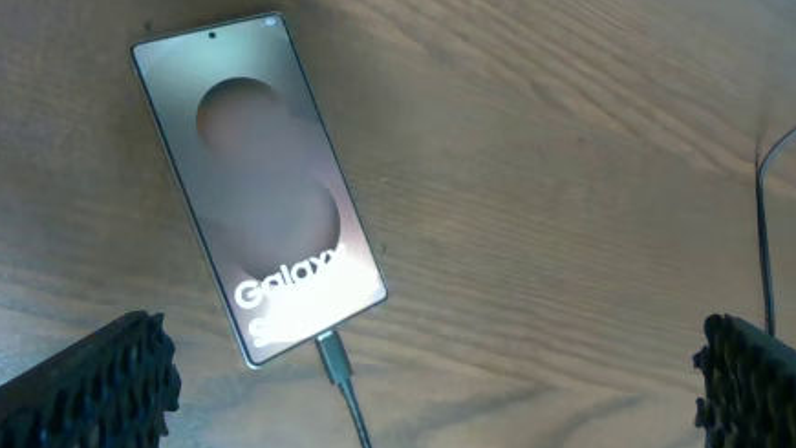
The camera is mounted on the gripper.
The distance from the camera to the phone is two hundred eighty-nine millimetres.
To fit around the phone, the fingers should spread seventy-five millimetres.
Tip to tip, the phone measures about one hundred fifty-nine millimetres.
